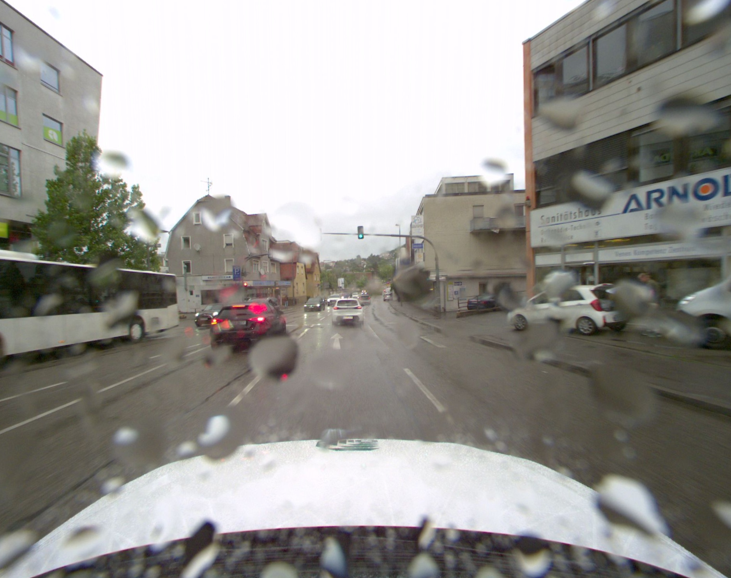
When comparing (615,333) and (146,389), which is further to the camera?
(615,333)

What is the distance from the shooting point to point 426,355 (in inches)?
373

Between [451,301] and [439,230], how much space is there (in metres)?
9.48

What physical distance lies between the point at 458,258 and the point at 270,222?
85.3 ft

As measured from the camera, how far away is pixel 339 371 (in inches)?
298

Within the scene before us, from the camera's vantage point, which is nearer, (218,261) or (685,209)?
(685,209)

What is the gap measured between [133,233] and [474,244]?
93.4 feet

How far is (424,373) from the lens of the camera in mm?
7392

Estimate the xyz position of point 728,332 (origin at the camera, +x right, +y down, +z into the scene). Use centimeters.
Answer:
(782, 95, 871)

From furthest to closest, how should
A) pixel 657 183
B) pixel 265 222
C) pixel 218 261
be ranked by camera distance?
pixel 265 222, pixel 218 261, pixel 657 183

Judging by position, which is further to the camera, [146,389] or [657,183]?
[657,183]

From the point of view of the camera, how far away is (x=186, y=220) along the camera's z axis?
4317 centimetres

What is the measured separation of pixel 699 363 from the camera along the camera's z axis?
23.6ft

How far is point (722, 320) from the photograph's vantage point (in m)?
8.86

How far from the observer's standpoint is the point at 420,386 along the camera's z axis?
6392mm

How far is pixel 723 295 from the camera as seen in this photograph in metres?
8.73

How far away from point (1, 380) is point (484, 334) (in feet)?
43.1

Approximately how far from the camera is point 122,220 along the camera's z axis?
22.4 m

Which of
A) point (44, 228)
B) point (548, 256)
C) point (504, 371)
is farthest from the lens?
point (44, 228)

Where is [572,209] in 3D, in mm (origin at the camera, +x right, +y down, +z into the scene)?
(7615, -2903, 14614)

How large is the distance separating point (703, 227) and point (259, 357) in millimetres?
13115

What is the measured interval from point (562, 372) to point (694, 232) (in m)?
9.26

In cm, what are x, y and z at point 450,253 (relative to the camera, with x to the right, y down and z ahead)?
(793, -328, 3660)
